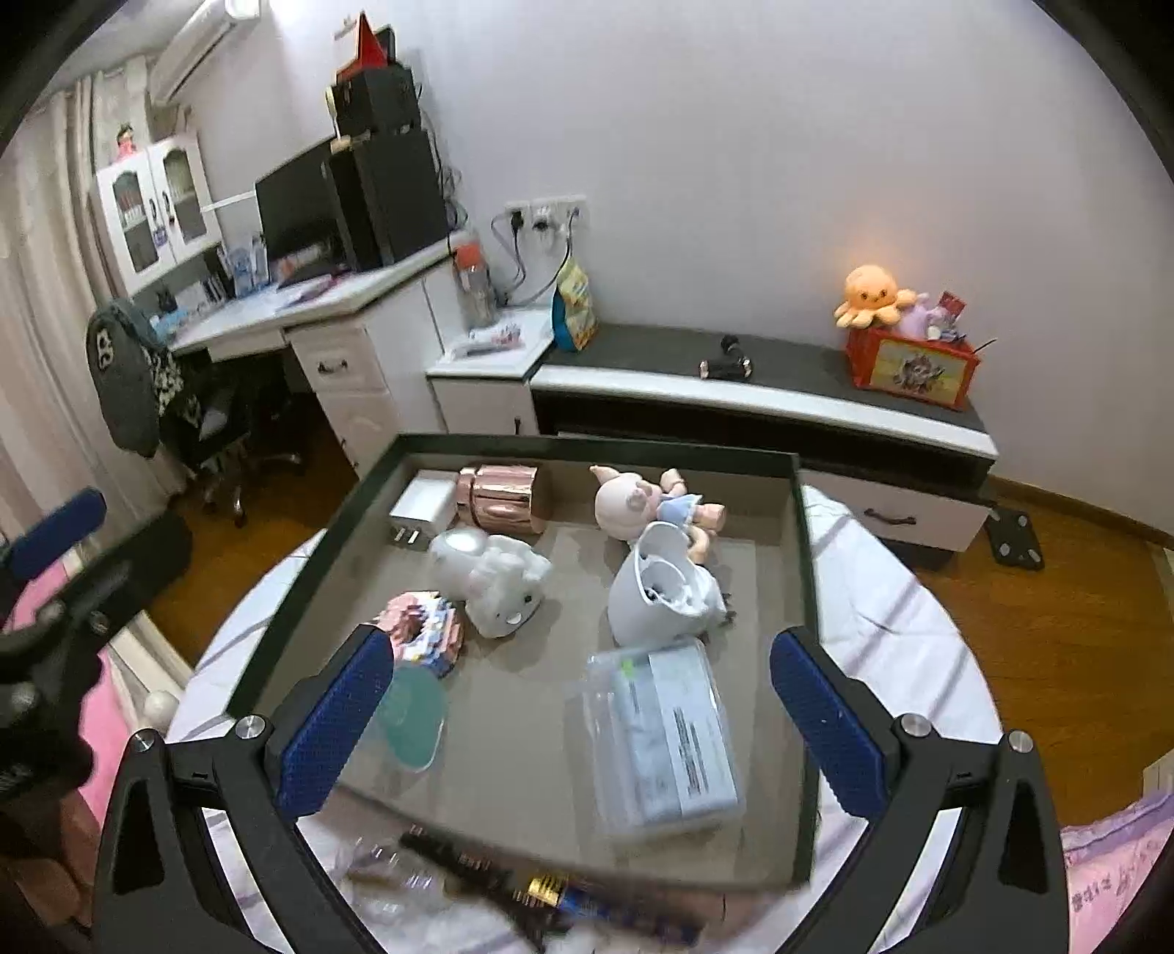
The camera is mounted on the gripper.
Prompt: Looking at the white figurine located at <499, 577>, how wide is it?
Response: The white figurine located at <499, 577> has a width of 7 cm.

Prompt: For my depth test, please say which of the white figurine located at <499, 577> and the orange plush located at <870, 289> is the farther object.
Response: In terms of distance to the camera, between the white figurine located at <499, 577> and the orange plush located at <870, 289> the larger belongs to the orange plush.

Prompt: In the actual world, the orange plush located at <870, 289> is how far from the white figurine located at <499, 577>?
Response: The Euclidean distance from the orange plush located at <870, 289> to the white figurine located at <499, 577> measures 106 cm.

